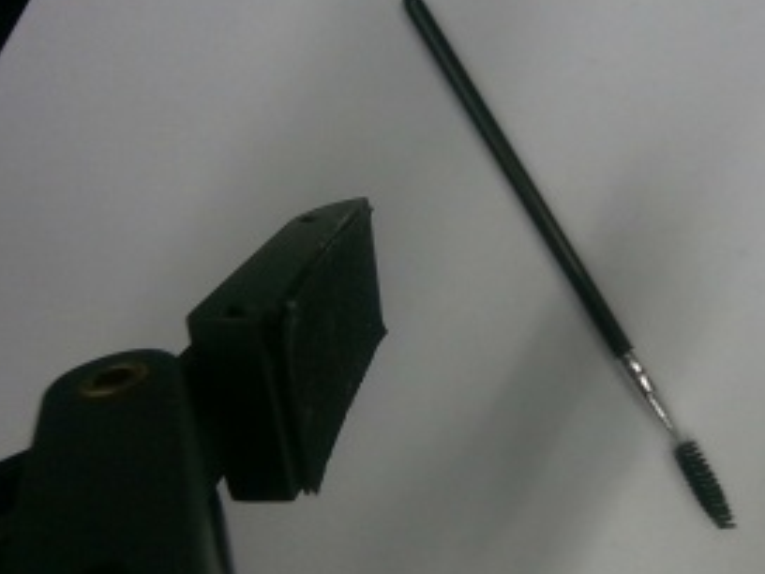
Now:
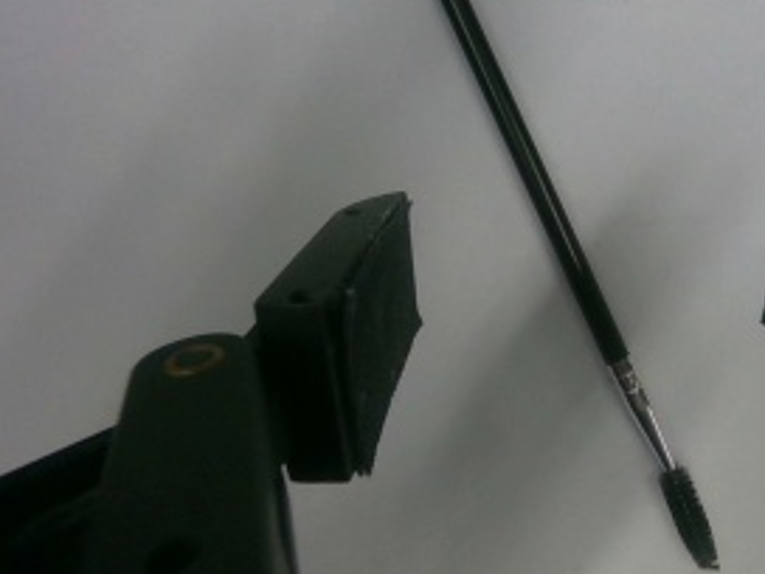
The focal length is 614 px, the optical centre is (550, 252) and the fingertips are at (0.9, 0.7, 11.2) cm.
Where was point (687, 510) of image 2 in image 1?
[701, 477]
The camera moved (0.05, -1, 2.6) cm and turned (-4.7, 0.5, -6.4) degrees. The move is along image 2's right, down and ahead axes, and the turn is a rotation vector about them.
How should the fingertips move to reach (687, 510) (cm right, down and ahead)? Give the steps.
In image 1: (701, 477)
Lens distortion: small
Without the rotation = (701, 477) rotated by (4.7, -0.5, 6.4) degrees = (669, 436)
Disparity in y = 436 − 510 = -74 px
Pixels from centre = 436 − 252 = 184 px
Depth = (focal length × move down − pixels from centre × move ahead) / disparity = (614 × (-1) − 184 × 2.6) / (-74) = (-614 − 478.4) / (-74) = -1092.4 / (-74) = 14.8 cm
Right of the camera = (x − centre x) × depth / focal length = (687 − 550) × 14.8 / 614 = 3.3 cm
Down from the camera = (y − centre y) × depth / focal length = (510 − 252) × 14.8 / 614 = 6.2 cm
Offset = (right, down, depth) − fingertips = (3.3, 6.2, 14.8) − (0.9, 0.7, 11.2) = (2.4, 5.5, 3.6) cm
Between the fingers? no
